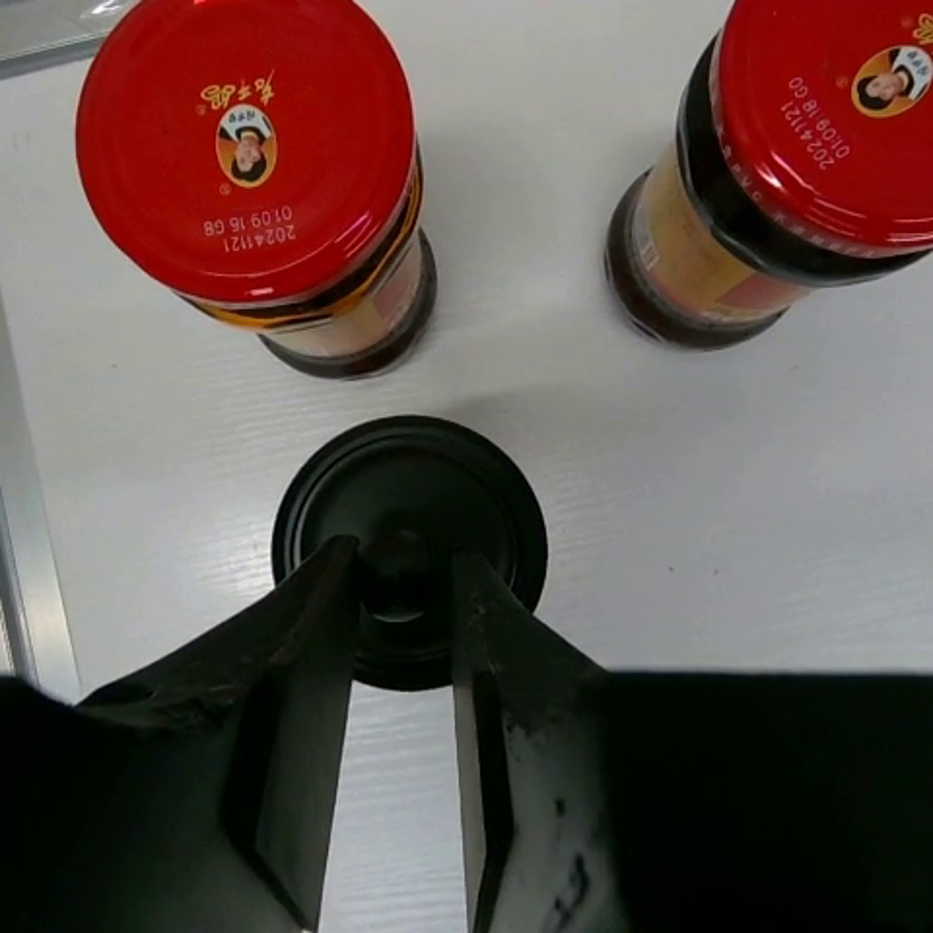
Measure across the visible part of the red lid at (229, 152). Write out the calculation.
True size ≈ 6.4 cm
Endpoints: (78, 152), (413, 152)
Size in the image = 413 - 78 = 335 px
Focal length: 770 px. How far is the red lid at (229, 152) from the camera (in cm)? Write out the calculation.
Depth = focal length × true size / size in the image = 770 × 6.4 / 335 = 14.7 cm
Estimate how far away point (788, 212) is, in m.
0.14
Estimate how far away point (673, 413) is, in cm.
27.4
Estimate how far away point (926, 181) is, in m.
0.14
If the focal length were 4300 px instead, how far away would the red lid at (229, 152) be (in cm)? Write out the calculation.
Depth = focal length × true size / size in the image = 4300 × 6.4 / 335 = 82.1 cm
